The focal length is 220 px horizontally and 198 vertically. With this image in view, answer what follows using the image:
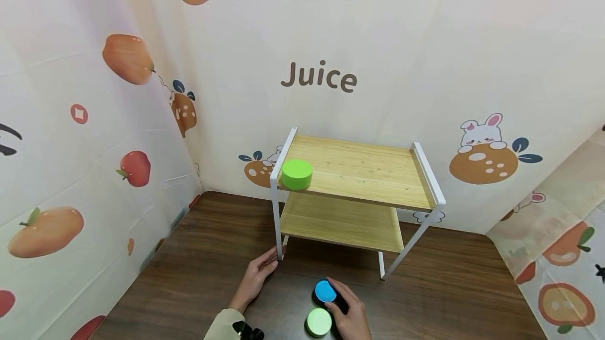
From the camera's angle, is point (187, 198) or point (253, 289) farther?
point (187, 198)

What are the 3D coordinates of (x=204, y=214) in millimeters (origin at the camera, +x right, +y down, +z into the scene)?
(-329, 163, 738)

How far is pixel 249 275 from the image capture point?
1.677 ft

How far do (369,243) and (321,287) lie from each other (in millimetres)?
167

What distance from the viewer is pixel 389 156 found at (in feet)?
1.627

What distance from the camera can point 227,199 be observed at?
79.8 centimetres

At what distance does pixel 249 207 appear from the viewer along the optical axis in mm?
775

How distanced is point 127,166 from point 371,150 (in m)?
0.557

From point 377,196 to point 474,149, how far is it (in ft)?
1.080

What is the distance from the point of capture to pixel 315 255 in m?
0.631

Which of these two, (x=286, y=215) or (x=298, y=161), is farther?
(x=286, y=215)

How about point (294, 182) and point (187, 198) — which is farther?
point (187, 198)

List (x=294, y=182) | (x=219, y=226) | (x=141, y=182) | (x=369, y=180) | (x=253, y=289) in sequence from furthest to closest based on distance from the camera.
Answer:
(x=219, y=226), (x=141, y=182), (x=253, y=289), (x=369, y=180), (x=294, y=182)

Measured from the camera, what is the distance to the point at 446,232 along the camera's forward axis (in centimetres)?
73.9

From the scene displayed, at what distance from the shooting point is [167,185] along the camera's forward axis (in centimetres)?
62.1

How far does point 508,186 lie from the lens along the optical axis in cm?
55.7

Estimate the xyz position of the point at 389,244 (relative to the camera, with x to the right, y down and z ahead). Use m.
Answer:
(0.201, 0.190, 0.508)

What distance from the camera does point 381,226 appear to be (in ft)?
1.771

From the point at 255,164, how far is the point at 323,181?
291 mm

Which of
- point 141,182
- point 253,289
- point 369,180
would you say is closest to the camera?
point 369,180

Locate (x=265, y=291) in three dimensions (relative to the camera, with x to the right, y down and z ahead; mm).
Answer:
(-92, 335, 544)

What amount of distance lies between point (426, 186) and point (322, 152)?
0.719ft

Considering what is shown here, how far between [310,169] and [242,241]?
40.6 centimetres
